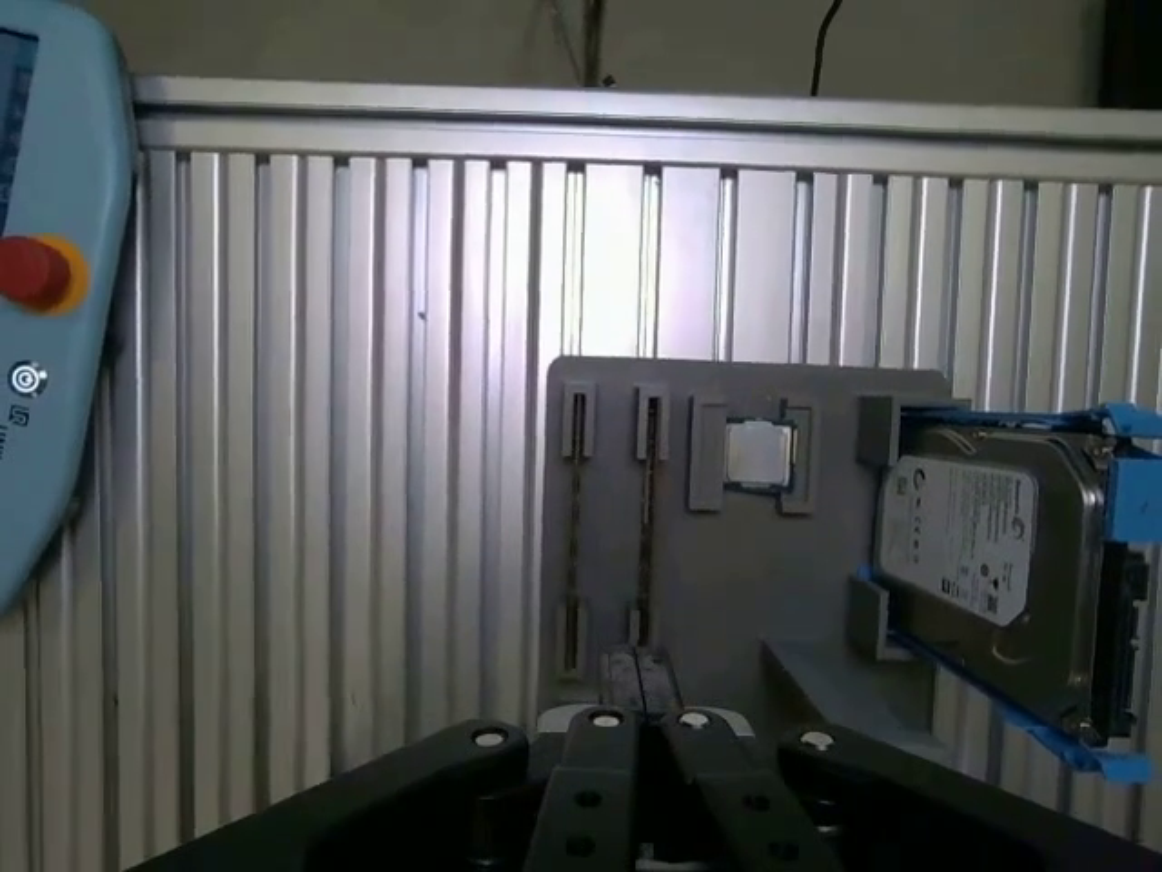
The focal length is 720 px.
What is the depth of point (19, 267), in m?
0.311
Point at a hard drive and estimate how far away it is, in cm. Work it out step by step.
Position in the image: (1006, 576)
Endpoints: (1002, 699), (1020, 427)
Size in pixels = √((1020 - 1002)² + (699 - 427)²) = 273 px
True size ≈ 10.2 cm
Distance = focal length · true size / size in pixels = 720 · 10.2 / 273 = 26.9 cm
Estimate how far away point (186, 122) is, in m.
0.356
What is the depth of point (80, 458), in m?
0.346
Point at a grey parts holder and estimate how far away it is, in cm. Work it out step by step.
Position in the image: (683, 558)
Endpoints: (544, 550), (867, 560)
Size in pixels = √((867 - 544)² + (560 - 550)²) = 323 px
True size ≈ 16.8 cm
Distance = focal length · true size / size in pixels = 720 · 16.8 / 323 = 37.4 cm
